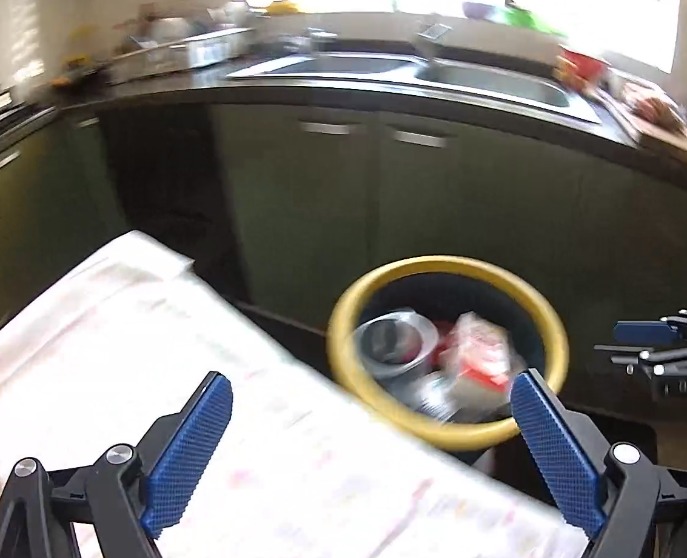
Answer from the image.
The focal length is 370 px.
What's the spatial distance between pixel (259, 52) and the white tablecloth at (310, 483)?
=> 133.1 cm
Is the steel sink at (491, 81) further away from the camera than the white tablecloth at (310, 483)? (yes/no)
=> yes
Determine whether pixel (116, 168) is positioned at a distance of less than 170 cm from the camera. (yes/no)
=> yes
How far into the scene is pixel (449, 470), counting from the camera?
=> 20.3 cm
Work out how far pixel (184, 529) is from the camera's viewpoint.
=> 17.1 cm
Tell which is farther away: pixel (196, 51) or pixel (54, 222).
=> pixel (54, 222)
